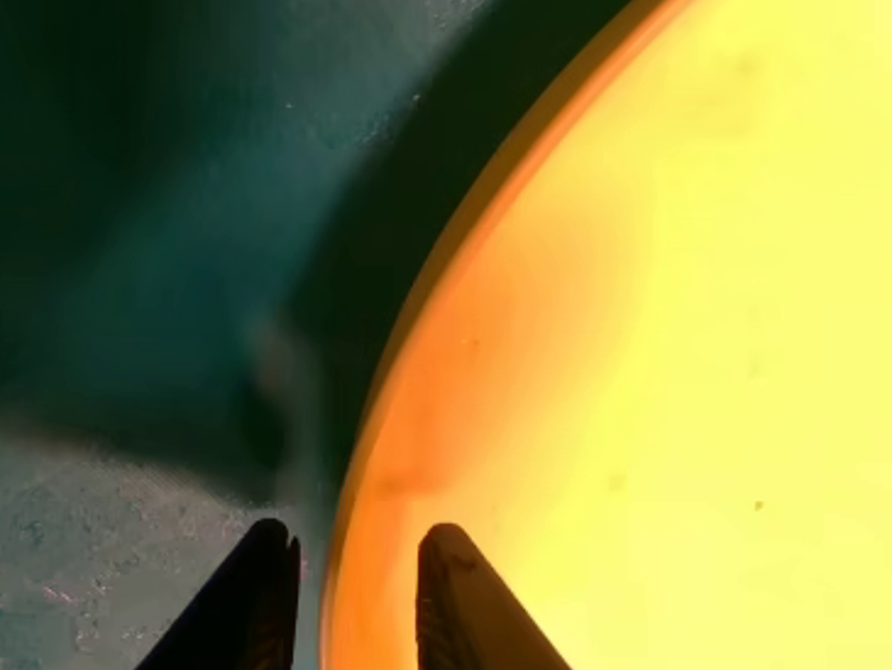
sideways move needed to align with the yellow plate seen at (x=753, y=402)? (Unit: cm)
right: 5.6 cm
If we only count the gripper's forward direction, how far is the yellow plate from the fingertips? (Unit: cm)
about 2.0 cm
